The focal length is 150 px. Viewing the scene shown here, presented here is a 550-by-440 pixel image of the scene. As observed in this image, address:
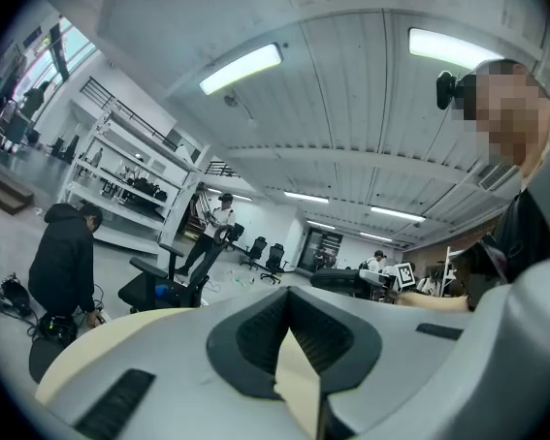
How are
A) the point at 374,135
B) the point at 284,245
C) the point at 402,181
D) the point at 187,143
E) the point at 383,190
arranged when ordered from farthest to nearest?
the point at 187,143 > the point at 284,245 > the point at 383,190 > the point at 402,181 > the point at 374,135

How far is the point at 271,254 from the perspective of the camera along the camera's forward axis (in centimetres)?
443.9

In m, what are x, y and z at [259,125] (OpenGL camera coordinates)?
(-0.282, 1.616, -2.227)

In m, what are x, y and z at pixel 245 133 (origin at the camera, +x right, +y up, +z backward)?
(-0.583, 1.684, -2.565)

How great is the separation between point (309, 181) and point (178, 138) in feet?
27.230

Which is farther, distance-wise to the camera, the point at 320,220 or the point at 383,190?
the point at 320,220

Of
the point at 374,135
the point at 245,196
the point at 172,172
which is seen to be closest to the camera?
the point at 374,135

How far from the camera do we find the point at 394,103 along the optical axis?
39.07 inches

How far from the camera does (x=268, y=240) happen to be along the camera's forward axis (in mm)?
4965

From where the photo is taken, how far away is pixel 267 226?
5.082 m

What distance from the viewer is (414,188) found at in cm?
203.5

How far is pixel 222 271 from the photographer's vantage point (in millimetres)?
3407

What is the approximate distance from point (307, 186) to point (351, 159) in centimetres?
190.4

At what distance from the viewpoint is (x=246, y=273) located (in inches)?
156.87

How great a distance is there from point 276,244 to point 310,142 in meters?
3.155

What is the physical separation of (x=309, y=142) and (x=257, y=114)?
97.3 centimetres

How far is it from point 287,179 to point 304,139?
1752 mm

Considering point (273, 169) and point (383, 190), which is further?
point (273, 169)

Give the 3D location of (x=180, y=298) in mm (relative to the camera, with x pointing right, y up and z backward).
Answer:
(-642, -541, -849)

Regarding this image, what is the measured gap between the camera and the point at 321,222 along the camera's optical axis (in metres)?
4.930

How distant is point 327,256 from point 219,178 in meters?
5.164

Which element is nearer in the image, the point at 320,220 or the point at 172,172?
the point at 320,220

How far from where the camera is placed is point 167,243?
8.748ft
